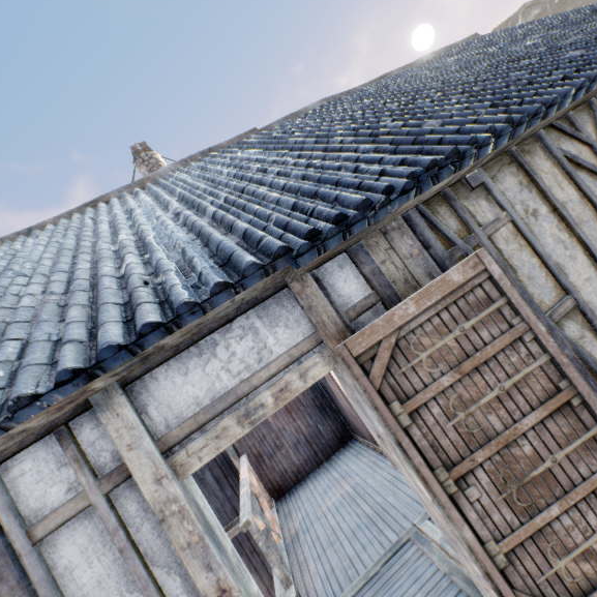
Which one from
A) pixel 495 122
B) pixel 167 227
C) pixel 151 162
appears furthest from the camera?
pixel 151 162

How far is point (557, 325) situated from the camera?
2.66 m

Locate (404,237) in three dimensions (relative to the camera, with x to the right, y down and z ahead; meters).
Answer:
(0.84, -0.49, 2.59)

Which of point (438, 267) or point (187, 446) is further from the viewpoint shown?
point (438, 267)

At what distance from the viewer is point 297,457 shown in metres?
7.10

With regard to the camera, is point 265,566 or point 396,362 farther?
point 265,566

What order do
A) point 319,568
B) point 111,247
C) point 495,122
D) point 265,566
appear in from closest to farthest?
point 495,122 < point 111,247 < point 319,568 < point 265,566

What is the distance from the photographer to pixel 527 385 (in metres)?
2.11

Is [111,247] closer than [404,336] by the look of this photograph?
No

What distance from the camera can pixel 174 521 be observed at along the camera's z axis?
1.91 meters

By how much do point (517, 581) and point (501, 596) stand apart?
165mm

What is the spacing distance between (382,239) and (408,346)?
2.89ft

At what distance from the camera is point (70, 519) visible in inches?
73.6

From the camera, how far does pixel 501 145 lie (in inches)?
89.1

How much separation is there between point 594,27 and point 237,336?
18.4 ft

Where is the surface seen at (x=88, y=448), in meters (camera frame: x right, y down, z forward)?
(-1.21, 0.86, 1.98)

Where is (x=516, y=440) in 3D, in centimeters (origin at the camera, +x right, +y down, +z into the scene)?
(139, 90, 209)

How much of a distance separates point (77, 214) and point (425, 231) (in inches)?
193

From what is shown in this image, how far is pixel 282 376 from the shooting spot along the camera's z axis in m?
2.23

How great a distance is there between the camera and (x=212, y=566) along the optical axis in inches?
74.4

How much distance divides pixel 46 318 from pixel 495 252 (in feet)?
10.6

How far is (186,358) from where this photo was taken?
2.16 meters

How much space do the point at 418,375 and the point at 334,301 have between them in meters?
0.74
